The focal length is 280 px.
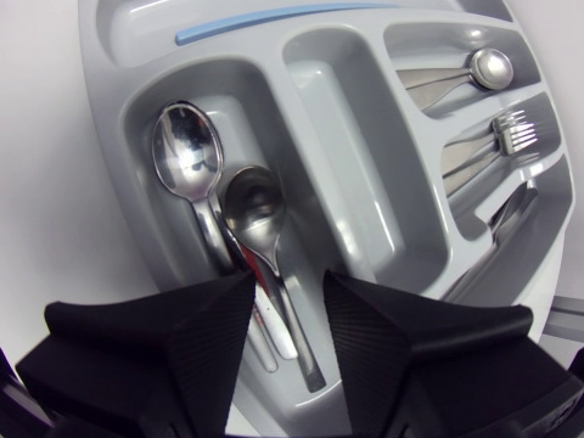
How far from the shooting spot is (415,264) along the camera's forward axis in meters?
0.129

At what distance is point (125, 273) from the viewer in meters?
0.111

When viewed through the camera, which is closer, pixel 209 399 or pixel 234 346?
pixel 209 399

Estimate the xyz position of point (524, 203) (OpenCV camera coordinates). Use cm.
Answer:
(24.2, -1.2, 21.2)

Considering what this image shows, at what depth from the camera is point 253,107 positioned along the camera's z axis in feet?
0.361

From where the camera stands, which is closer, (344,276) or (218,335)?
(218,335)

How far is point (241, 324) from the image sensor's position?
8.7 cm

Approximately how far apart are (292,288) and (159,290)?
0.064 metres

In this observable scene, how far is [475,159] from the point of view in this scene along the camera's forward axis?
183 millimetres

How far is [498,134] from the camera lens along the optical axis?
0.198 meters

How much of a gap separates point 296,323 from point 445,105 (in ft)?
0.591

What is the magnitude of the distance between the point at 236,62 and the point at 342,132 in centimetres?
6.4

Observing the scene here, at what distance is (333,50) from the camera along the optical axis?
0.369 feet

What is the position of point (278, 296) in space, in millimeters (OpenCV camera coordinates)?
(-7, 37, 129)

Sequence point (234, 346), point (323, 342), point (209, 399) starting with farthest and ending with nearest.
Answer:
point (323, 342) > point (234, 346) > point (209, 399)

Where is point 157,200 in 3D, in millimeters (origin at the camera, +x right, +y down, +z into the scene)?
(-53, -7, 99)

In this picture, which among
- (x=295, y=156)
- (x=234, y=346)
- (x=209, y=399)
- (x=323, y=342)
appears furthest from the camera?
(x=323, y=342)

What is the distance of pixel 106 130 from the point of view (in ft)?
0.266

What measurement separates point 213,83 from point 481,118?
18.3 cm

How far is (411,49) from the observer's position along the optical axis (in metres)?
0.155

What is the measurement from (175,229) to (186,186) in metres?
0.018

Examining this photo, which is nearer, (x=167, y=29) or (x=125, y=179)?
(x=125, y=179)

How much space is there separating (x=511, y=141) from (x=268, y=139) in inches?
9.54
